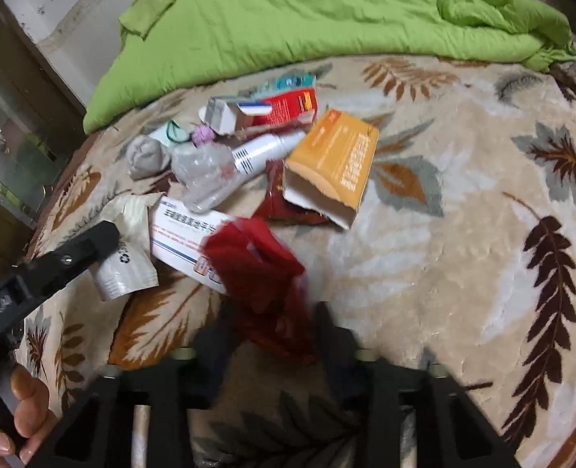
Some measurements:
The surface at (441, 157) sits 0.166 m from the camera.
The depth of the surface at (202, 227) is 0.173 m.
The camera sees the surface at (439, 212) at a depth of 0.146 m.
The surface at (90, 296) is at a depth of 0.192 m.
The camera depth at the surface at (452, 342) is 0.103 m.
